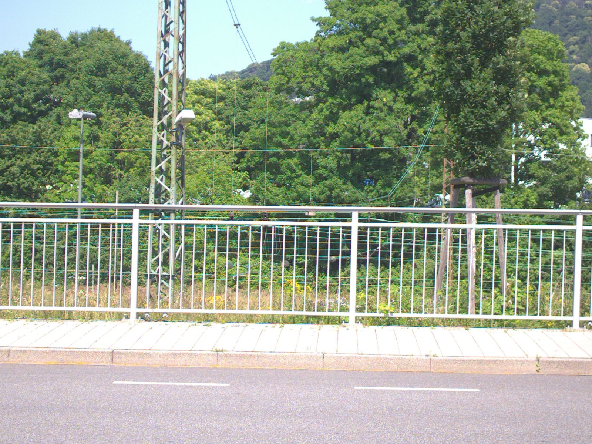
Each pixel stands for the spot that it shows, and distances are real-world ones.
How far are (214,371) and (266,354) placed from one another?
621 mm

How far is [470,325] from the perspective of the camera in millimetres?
14884

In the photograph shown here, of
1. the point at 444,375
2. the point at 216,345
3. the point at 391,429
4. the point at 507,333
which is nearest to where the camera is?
the point at 391,429

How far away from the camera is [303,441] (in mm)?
8021

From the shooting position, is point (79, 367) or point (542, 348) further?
point (542, 348)

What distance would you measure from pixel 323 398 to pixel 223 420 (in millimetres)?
1296

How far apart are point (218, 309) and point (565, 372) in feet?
16.0

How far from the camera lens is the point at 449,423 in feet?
28.6

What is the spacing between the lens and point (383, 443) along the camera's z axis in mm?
7985

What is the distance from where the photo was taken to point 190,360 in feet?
39.4

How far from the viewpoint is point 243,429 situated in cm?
839

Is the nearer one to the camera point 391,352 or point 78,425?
point 78,425

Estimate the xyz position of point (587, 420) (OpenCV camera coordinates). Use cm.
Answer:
(206, 139, 901)

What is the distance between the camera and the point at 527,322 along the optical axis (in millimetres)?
15463

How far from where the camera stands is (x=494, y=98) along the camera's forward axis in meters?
15.3

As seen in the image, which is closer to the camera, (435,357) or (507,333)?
(435,357)

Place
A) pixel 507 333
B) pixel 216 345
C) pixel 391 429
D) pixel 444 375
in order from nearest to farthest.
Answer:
1. pixel 391 429
2. pixel 444 375
3. pixel 216 345
4. pixel 507 333

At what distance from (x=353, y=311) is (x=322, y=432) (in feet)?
20.2

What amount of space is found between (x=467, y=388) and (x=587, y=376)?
157cm

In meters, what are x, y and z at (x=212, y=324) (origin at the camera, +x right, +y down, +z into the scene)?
(-0.93, 1.12, 14.03)

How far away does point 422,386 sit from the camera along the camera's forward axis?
35.3ft

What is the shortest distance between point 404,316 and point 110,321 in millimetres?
3274

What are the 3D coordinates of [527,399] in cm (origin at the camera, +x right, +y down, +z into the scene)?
(183, 140, 1009)
